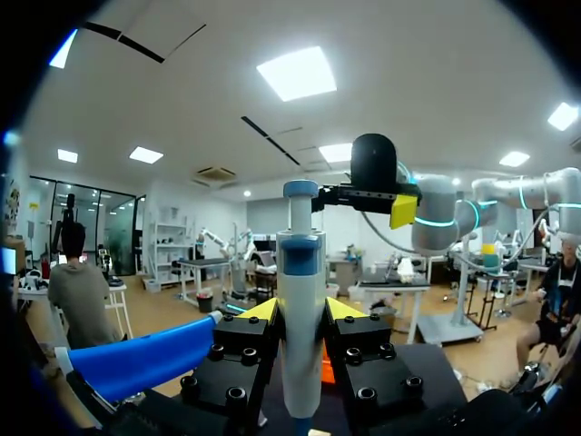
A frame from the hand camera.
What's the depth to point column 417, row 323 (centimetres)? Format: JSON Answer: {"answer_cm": 187}
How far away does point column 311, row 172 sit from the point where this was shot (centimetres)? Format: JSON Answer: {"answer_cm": 400}
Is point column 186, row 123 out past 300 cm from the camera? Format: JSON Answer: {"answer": false}
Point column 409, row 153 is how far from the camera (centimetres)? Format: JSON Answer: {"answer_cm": 278}
